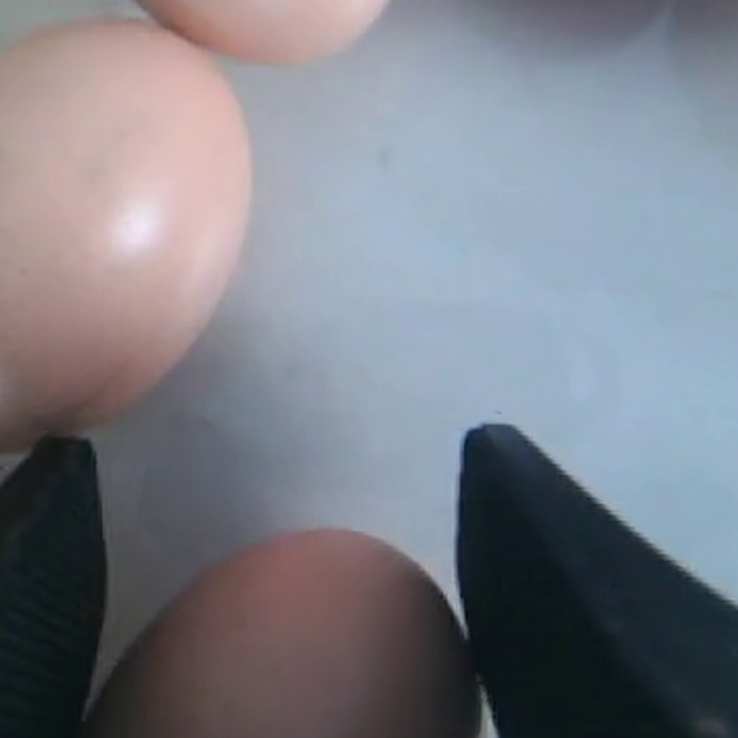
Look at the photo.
Please report the distance between the lens and the single egg at pixel (289, 651).
(A) 19.9 cm
(B) 9.7 cm
(C) 40.8 cm

B

